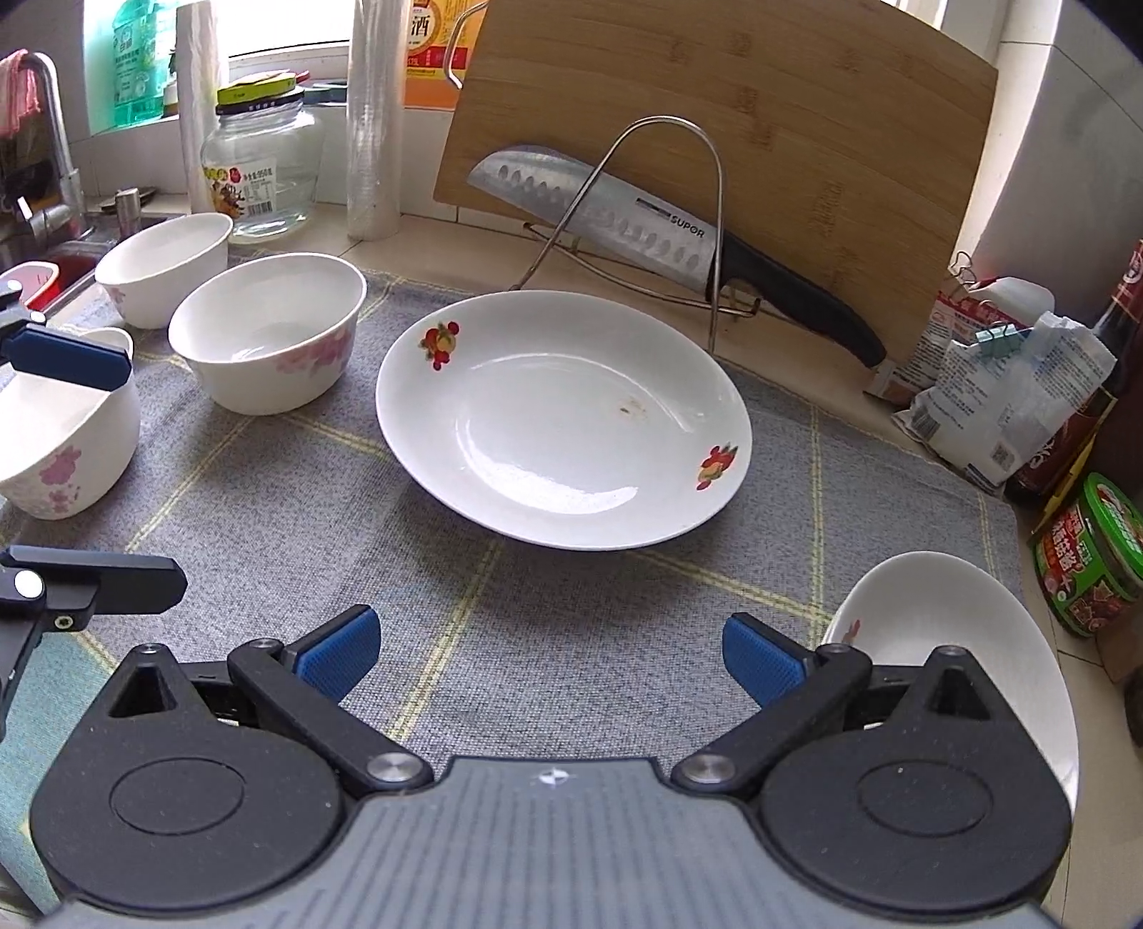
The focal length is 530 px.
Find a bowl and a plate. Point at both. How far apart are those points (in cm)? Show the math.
Bowl: at (263, 334), depth ≈ 27.2 cm
Plate: at (565, 421), depth ≈ 26.9 cm
Difference in the image plane ≈ 18.6 cm
Depth difference = 27.2 − 26.9 = 0.3 cm
Straight-line distance = √(difference in the image plane² + depth difference²) = √(18.6² + 0.3²) = 18.6 cm
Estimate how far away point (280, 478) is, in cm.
22.4
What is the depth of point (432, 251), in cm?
38.9
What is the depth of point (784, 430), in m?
0.300
